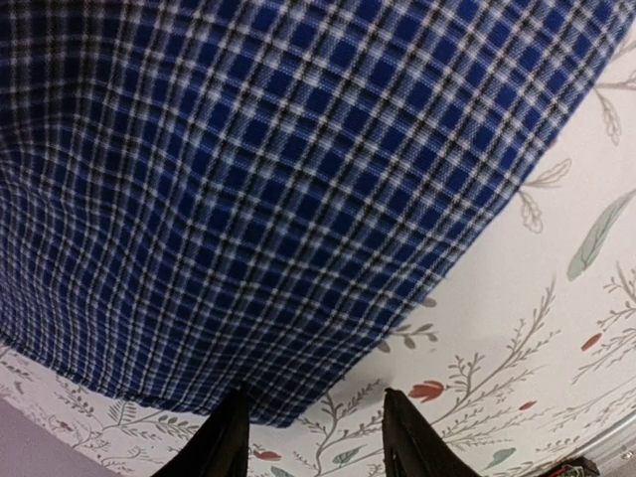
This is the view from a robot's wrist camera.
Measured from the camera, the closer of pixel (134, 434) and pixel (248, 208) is pixel (248, 208).
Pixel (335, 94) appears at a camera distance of 2.1 inches.
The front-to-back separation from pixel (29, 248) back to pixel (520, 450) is 2.0 inches.
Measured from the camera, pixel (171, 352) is 3.5 inches away.
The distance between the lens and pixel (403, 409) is 3.1 inches.
